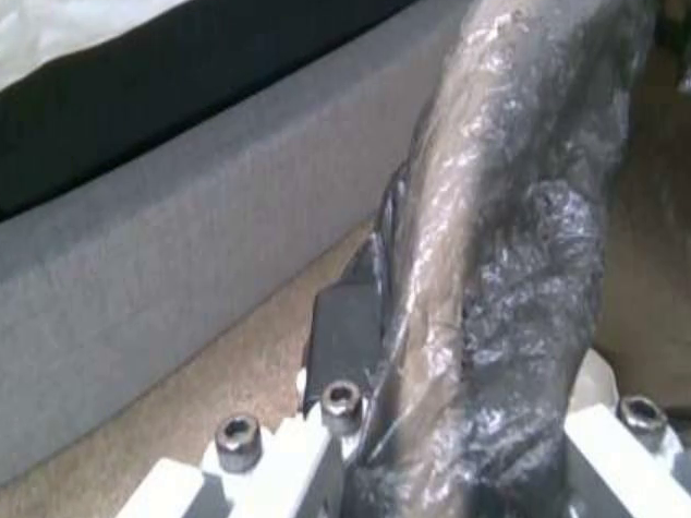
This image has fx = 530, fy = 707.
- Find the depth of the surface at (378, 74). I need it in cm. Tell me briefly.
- Roughly 58.3cm.
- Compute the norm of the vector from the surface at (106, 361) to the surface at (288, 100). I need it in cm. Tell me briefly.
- Approximately 24.4cm.
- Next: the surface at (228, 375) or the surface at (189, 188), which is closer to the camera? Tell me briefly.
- The surface at (189, 188), by the look of it.
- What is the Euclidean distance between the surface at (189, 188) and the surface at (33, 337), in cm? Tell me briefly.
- I get 15.0cm.
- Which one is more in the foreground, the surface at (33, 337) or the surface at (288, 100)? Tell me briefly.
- The surface at (33, 337) is closer to the camera.
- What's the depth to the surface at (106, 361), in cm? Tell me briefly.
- 49.7cm from the camera.
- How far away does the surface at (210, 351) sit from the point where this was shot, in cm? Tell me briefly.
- About 57.7cm.
